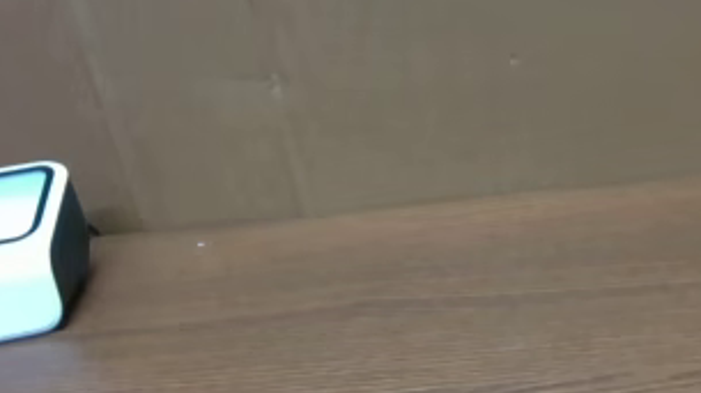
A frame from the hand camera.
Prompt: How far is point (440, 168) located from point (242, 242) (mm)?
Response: 176 mm

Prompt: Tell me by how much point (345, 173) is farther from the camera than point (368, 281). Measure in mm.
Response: 115 mm

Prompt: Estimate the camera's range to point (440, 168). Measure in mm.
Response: 634 mm

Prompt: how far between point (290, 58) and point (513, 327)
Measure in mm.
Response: 295 mm

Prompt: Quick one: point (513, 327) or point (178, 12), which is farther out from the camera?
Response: Point (178, 12)

